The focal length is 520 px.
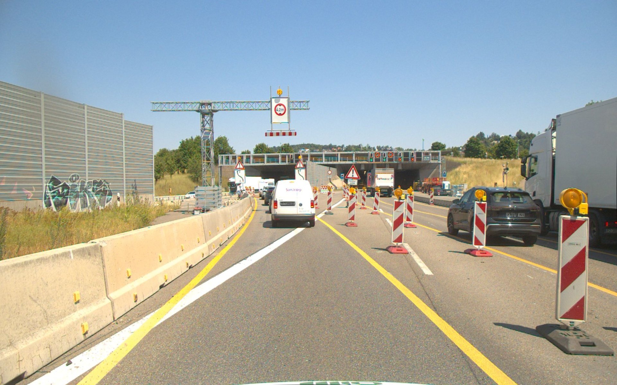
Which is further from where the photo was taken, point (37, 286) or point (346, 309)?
point (346, 309)

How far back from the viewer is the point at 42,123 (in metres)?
25.4

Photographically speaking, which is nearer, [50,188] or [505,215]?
[505,215]

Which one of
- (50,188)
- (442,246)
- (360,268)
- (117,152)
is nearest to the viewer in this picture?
(360,268)

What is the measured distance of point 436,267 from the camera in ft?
33.7

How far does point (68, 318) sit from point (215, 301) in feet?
7.37

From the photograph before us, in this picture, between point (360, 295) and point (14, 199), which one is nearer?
point (360, 295)

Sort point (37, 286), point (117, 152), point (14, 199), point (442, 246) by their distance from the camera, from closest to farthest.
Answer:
point (37, 286), point (442, 246), point (14, 199), point (117, 152)

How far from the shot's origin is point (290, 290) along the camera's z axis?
7.90 m

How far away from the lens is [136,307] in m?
6.72

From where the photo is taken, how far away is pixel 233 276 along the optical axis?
9131 mm

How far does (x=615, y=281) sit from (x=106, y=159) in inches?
1134

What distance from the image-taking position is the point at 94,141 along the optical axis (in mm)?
30201

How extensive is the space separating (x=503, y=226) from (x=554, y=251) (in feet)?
4.62

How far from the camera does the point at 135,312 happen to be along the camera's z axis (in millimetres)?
6463

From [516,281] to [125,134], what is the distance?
29641mm

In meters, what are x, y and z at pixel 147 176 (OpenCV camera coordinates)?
(-11.69, -0.88, 36.50)

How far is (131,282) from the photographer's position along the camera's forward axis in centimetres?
673

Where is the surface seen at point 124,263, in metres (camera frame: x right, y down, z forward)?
(-2.41, 0.91, 6.61)

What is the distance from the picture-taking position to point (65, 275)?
16.4ft

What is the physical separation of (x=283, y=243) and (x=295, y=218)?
17.7ft

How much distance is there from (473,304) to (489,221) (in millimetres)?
6185

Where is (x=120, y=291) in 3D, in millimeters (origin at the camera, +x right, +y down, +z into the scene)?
(-2325, 1176, 6268)
